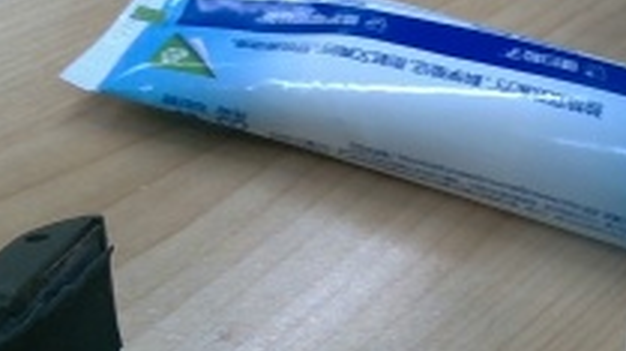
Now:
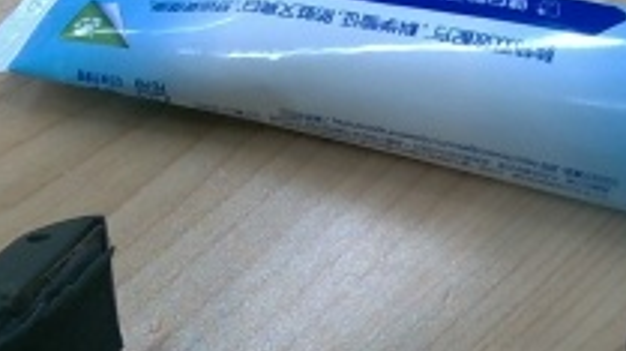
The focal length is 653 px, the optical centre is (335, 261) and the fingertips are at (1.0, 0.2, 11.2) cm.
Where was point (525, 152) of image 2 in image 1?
[570, 195]
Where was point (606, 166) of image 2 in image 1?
out of view
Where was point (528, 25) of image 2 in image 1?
[578, 85]
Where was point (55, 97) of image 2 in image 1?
[132, 118]
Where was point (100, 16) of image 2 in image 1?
[186, 48]
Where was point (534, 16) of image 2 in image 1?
[583, 77]
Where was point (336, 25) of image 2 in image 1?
[408, 71]
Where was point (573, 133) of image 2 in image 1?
[614, 180]
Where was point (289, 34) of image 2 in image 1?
[365, 74]
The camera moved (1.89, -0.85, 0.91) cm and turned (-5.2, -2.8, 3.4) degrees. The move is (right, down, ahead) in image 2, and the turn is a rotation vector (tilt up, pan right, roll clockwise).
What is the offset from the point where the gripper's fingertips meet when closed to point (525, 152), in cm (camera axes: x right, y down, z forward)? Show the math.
Same point in image 1: (570, 195)
Lens distortion: small
Without the rotation = (570, 195) rotated by (5.2, 2.8, -3.4) degrees = (604, 117)
Shift in x = 604 - 525 = 79 px
Pixels from centre = 604 - 335 = 269 px
Depth = (focal length * move right - pixels from centre * move ahead) / shift = (653 * 1.89 - 269 * 0.91) / 79 = (1234.17 - 244.79) / 79 = 989.38 / 79 = 12.5 cm
Right of the camera = (x - centre x) * depth / focal length = (525 - 335) * 12.5 / 653 = 3.6 cm
Down from the camera = (y - centre y) * depth / focal length = (152 - 261) * 12.5 / 653 = -2.1 cm
Offset = (right, down, depth) - fingertips = (3.6, -2.1, 12.5) - (1.0, 0.2, 11.2) = (2.6, -2.3, 1.3) cm
If I closed now, would that point be between the fingertips? no
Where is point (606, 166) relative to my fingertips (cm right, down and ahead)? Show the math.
Same point in image 1: out of view, so can't triangulate
Depth: about 12.1 cm
Right of the camera = (x - centre x) * depth / focal length = (606 - 335) * 12.1 / 653 = 5.0 cm
Down from the camera = (y - centre y) * depth / focal length = (166 - 261) * 12.1 / 653 = -1.8 cm
Offset = (right, down, depth) - fingertips = (5.0, -1.8, 12.1) - (1.0, 0.2, 11.2) = (4.0, -2.0, 0.9) cm
If I closed now, would that point be between the fingertips? maybe
